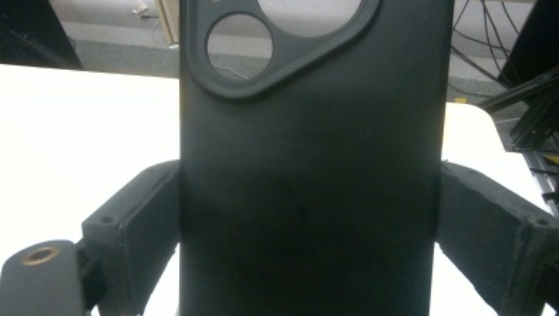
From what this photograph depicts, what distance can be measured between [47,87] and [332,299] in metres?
0.491

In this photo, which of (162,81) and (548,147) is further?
(548,147)

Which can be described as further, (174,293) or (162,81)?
(162,81)

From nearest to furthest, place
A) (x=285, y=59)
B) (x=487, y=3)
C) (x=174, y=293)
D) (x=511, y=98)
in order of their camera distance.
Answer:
(x=285, y=59) < (x=174, y=293) < (x=511, y=98) < (x=487, y=3)

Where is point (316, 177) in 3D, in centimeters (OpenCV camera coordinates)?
(0.9, 0.5, 7.9)

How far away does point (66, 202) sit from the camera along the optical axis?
27.6cm

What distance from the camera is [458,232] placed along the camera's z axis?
0.079 m

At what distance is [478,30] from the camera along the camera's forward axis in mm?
1632

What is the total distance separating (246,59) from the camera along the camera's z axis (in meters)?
1.614

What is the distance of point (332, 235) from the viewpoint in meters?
0.081

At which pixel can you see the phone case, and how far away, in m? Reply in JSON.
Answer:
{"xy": [312, 168], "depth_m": 0.079}

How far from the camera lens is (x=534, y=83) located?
1.043 meters

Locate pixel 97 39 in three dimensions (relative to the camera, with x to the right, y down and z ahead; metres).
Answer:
(-1.071, -0.699, 1.792)

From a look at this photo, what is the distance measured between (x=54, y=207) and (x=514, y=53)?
1.461 meters

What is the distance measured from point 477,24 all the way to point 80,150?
1.935 meters

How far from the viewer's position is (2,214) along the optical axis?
270 mm

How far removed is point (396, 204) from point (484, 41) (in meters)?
1.997

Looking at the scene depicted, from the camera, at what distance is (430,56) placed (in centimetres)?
7.5
